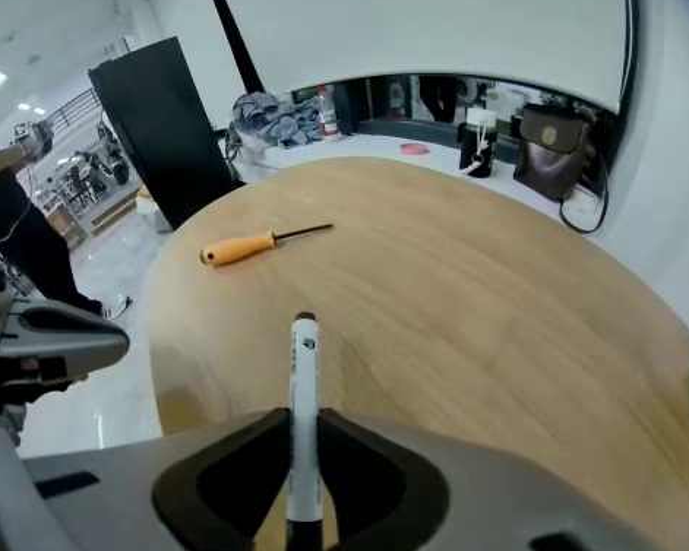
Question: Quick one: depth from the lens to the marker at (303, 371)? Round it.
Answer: about 11 centimetres

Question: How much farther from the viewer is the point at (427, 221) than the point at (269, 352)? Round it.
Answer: about 11 centimetres

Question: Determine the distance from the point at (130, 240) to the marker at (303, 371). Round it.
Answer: about 247 centimetres

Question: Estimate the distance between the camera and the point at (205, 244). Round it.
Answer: about 29 centimetres

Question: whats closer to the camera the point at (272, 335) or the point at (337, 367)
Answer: the point at (337, 367)

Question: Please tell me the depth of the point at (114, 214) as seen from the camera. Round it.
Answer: about 208 centimetres

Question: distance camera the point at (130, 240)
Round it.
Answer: about 152 centimetres

